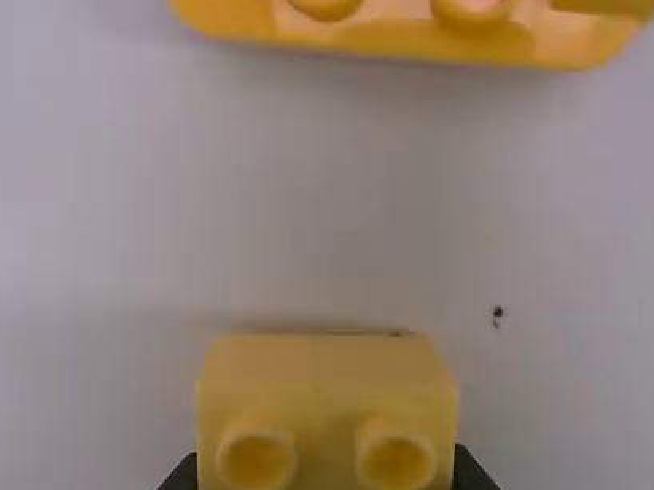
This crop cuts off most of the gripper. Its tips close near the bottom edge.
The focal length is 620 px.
claw alignment to the yellow block at (323, 382): Left 0.0 cm, up 2.6 cm
